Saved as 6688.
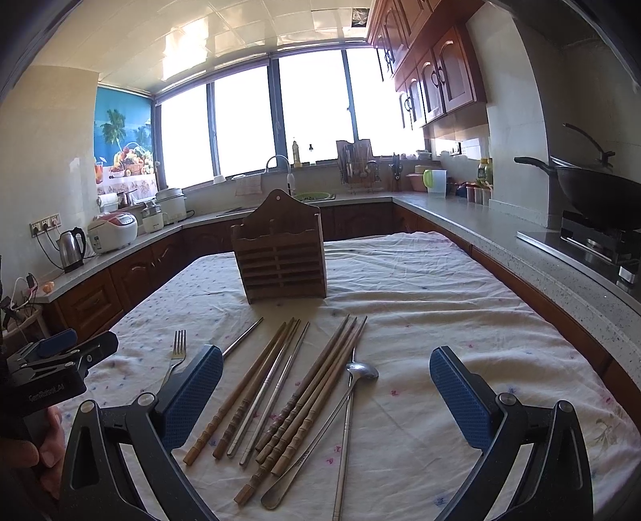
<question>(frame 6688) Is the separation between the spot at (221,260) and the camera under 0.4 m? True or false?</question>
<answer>False</answer>
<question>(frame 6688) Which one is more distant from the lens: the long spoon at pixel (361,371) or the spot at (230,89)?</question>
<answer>The spot at (230,89)</answer>
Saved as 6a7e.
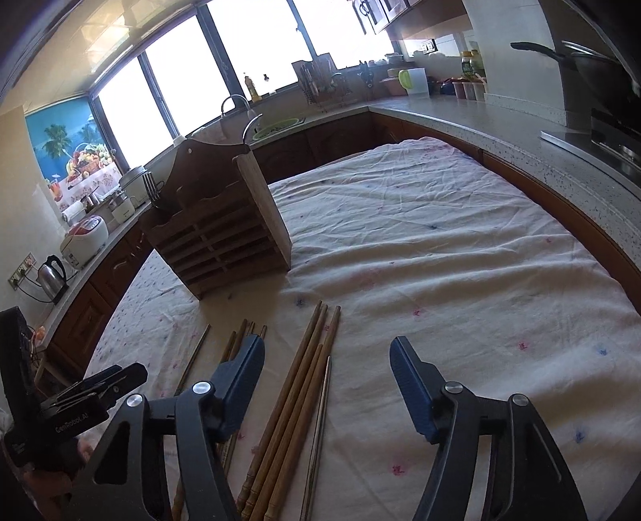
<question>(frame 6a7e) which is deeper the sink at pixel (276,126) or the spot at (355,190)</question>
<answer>The sink at pixel (276,126)</answer>
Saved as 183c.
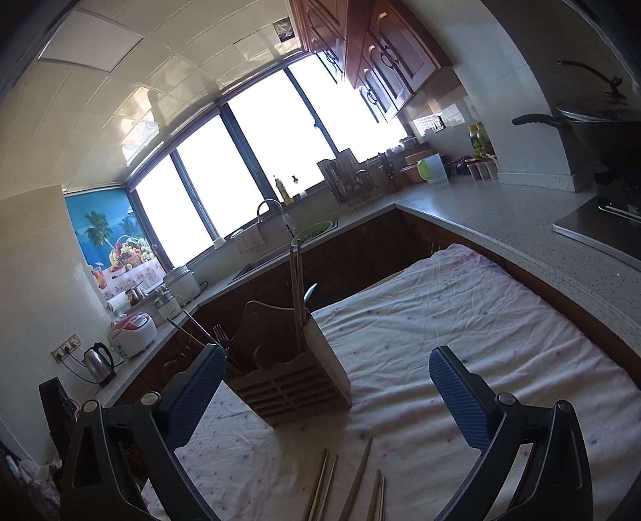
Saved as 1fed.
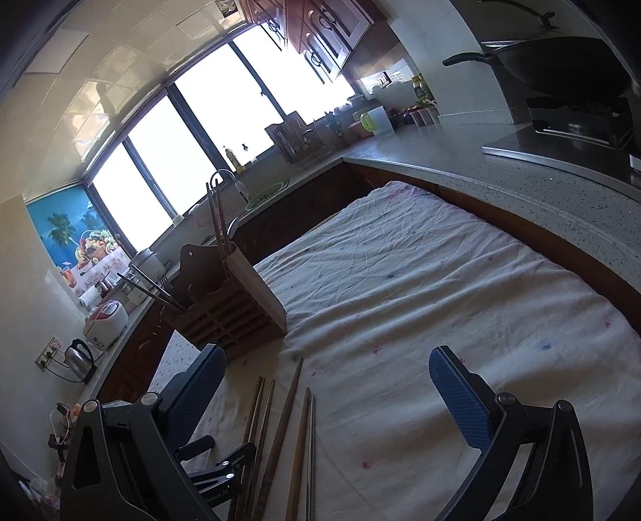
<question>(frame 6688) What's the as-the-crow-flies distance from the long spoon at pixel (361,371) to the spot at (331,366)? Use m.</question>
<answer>Around 0.037 m</answer>
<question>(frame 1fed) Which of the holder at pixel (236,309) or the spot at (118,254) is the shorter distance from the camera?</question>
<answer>The holder at pixel (236,309)</answer>
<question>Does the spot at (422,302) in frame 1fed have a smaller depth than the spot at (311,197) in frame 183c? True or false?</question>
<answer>True</answer>
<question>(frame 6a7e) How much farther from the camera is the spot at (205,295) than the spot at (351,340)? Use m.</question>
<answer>Around 0.114 m</answer>
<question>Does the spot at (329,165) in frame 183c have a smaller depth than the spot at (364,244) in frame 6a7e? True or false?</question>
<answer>False</answer>
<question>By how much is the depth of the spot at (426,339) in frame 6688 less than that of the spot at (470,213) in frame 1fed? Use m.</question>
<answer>0.057 m</answer>
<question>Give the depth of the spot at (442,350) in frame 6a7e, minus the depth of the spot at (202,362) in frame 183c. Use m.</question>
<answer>0.066 m</answer>
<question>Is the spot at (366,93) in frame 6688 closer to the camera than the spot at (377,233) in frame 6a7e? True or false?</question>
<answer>False</answer>
